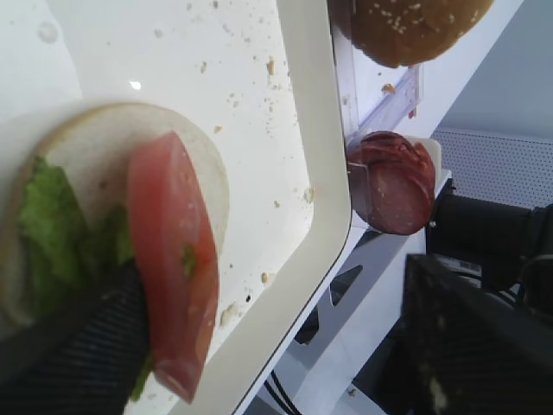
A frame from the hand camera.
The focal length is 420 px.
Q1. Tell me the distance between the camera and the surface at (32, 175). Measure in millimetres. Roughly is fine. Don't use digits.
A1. one hundred fourteen millimetres

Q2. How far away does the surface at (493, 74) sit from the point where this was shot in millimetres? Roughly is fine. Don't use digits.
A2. one thousand eight hundred twenty-seven millimetres

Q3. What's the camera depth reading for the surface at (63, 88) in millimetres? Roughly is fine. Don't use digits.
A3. one hundred thirty-four millimetres

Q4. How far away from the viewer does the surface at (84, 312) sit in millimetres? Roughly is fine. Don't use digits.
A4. eighty-six millimetres

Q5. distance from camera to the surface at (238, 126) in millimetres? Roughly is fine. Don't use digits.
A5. two hundred six millimetres

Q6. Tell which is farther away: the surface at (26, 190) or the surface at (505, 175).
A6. the surface at (505, 175)

